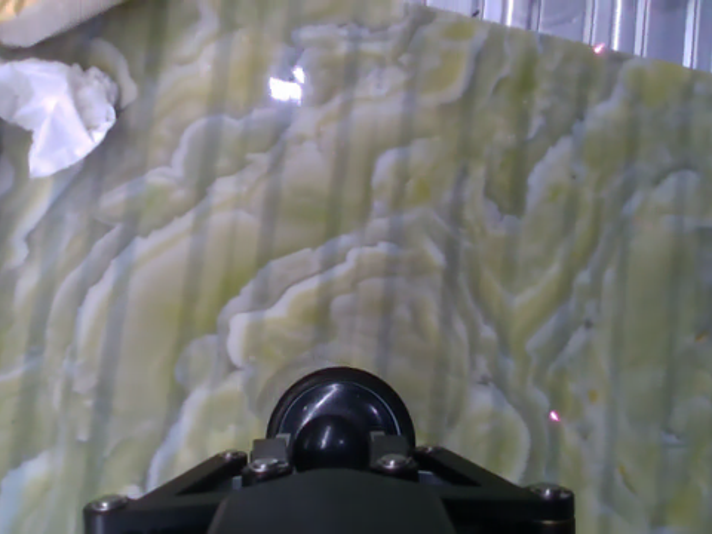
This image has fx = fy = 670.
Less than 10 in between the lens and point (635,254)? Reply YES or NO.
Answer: NO
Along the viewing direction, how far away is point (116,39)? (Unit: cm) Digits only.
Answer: 39.2
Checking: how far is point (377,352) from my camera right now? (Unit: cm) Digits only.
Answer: 41.6
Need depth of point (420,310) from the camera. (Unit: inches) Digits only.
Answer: 16.7
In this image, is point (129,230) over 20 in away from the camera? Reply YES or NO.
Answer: NO
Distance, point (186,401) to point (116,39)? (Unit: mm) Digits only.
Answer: 216
